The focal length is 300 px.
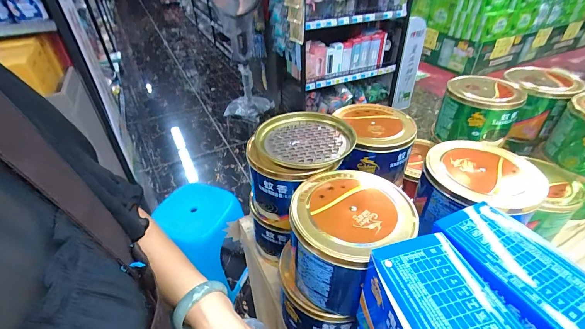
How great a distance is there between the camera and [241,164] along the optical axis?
215.4 cm

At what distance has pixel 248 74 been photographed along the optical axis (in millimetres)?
2680

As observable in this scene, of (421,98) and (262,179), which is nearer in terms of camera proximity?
(262,179)

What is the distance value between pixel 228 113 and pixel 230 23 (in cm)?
76.3

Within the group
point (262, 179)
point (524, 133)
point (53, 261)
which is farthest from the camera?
point (524, 133)

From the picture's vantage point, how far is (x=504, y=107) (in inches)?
21.05

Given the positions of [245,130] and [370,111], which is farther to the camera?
[245,130]

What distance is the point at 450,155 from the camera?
40.7cm

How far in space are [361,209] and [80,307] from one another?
0.257 metres

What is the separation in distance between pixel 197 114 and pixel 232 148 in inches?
27.95

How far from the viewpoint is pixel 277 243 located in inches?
18.47

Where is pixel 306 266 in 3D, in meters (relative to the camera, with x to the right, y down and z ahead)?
(0.016, 0.111, 0.323)

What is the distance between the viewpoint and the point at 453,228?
0.291m

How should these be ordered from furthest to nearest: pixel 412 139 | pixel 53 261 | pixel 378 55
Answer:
pixel 378 55
pixel 412 139
pixel 53 261

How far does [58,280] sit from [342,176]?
294 millimetres

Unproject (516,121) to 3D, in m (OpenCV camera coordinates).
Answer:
(0.462, -0.088, 0.614)

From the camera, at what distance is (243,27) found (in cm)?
237.2

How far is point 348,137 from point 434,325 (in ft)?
0.920

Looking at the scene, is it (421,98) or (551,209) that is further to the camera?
(421,98)

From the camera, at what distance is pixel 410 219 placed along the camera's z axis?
1.061 feet

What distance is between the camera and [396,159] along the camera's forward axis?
0.447 metres

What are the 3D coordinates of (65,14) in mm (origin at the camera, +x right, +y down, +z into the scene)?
(-1098, -727, 1436)

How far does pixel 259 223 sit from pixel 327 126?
0.185m
